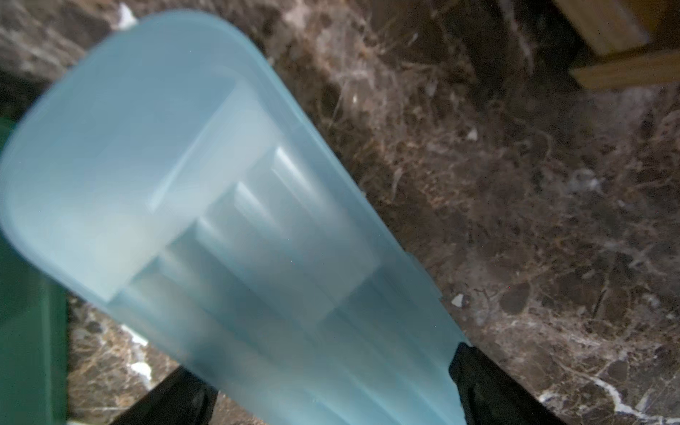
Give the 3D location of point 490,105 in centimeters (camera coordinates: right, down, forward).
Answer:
(5.4, -3.6, 8.9)

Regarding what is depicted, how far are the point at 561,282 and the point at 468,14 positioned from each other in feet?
0.383

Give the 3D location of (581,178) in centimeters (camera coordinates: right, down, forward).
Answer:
(9.9, -1.3, 10.2)

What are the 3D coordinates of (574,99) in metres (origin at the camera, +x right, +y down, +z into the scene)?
(0.086, -0.038, 0.091)

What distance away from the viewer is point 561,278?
0.117m

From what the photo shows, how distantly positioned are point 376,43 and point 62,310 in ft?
0.491

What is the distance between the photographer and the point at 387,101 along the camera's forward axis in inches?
3.32

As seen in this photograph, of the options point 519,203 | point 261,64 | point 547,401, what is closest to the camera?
point 261,64

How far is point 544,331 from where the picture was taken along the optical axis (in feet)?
0.413

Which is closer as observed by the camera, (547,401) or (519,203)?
(519,203)

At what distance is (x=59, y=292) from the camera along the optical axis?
90mm

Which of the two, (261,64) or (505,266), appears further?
(505,266)

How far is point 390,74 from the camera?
0.082 metres

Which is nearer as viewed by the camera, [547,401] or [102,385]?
[102,385]

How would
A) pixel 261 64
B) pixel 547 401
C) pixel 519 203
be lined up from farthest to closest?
1. pixel 547 401
2. pixel 519 203
3. pixel 261 64

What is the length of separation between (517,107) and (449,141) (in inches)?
1.03

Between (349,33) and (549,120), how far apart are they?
79 mm

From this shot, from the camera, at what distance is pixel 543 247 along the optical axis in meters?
0.110

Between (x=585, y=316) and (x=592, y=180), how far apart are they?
69 millimetres

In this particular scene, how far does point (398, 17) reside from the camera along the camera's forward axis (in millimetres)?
77

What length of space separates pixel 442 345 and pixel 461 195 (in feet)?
0.232

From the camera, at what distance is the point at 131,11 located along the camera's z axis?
6.9 centimetres

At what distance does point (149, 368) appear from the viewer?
0.106 meters
